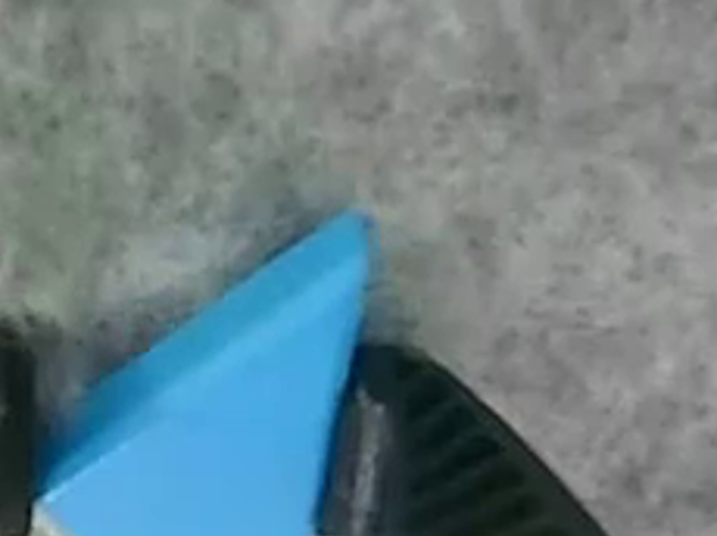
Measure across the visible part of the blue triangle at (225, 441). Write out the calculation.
True size ~ 2.0 cm
Opposite edges: (75, 408), (330, 465)
Size in pixels = sqrt((330 - 75)**2 + (465 - 408)**2) = 261 px
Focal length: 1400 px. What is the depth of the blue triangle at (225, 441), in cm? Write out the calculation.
Distance from the camera = focal length * true size / size in pixels = 1400 * 2.0 / 261 = 10.7 cm
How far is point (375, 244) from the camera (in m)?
0.11
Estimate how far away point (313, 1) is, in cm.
9.8
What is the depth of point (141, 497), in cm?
11.0
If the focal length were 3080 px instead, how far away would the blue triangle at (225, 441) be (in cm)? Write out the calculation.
Distance from the camera = focal length * true size / size in pixels = 3080 * 2.0 / 261 = 23.6 cm
